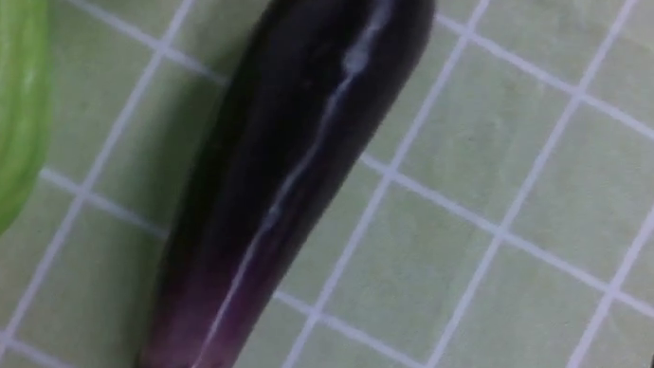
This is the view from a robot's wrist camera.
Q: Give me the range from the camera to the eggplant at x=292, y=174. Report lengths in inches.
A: 8.9
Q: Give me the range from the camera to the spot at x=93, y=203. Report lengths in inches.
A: 10.4
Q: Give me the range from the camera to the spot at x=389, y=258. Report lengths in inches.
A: 10.3
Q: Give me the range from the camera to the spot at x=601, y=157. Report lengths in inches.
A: 10.3
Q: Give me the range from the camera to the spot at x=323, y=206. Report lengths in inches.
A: 9.3
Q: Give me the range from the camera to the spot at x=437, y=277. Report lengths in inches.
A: 10.3
